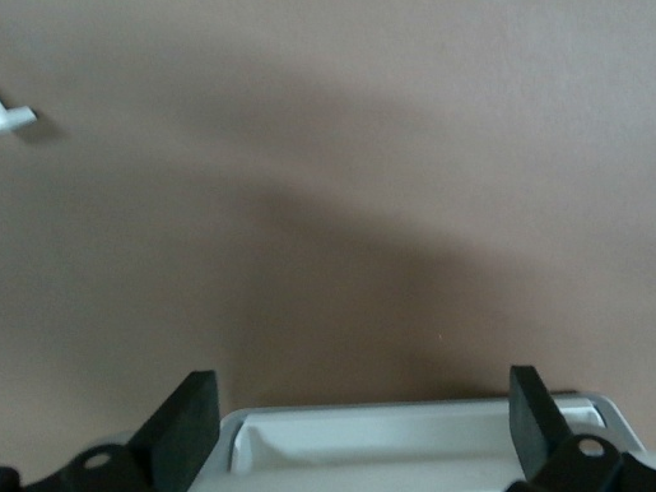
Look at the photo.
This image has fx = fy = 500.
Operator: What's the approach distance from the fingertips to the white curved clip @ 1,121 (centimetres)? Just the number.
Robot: 14.3
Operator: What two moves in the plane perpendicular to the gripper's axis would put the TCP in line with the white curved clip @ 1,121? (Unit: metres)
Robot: left by 0.232 / up by 0.093
